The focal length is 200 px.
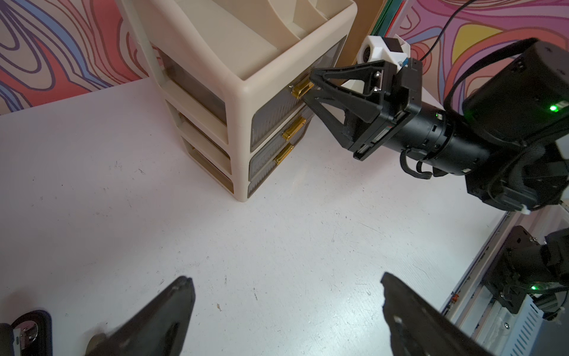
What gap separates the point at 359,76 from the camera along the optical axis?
21.9cm

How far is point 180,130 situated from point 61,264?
9.82 inches

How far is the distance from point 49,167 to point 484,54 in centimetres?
102.0

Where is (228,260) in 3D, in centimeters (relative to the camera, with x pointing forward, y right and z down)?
(33.2, -9.5, 13.3)

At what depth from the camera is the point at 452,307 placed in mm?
372

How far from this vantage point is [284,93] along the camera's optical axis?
0.215 metres

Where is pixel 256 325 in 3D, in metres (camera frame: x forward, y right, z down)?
(0.304, -0.043, 0.215)

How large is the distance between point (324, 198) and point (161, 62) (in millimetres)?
334

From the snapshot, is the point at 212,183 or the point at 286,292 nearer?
the point at 286,292

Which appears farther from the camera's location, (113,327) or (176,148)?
(176,148)

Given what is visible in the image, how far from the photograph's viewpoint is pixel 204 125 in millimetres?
231

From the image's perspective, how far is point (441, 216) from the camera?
17.75 inches

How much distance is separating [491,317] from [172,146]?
683 mm

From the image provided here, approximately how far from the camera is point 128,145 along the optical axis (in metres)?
0.377

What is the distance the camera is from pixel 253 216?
1.212 ft

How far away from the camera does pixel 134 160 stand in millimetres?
368

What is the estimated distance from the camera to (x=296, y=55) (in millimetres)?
183

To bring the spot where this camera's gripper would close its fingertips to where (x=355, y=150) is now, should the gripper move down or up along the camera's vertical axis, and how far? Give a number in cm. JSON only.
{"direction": "up", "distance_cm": 7.8}

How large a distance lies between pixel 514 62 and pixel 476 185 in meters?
0.117

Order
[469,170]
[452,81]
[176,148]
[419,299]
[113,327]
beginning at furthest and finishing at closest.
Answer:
[452,81], [176,148], [113,327], [469,170], [419,299]

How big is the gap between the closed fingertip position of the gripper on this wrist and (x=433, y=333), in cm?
5.7

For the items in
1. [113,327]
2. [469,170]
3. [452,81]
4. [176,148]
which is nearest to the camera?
[469,170]

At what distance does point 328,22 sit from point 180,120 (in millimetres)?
227

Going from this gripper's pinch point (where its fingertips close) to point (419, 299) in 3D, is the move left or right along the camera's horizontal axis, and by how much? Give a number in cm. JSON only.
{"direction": "right", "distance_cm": 5.1}

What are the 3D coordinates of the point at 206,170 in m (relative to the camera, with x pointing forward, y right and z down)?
(0.375, -0.148, -0.008)

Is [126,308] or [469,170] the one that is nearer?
[469,170]

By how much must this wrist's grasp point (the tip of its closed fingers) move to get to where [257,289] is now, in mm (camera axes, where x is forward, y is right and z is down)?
(228, -45, 123)
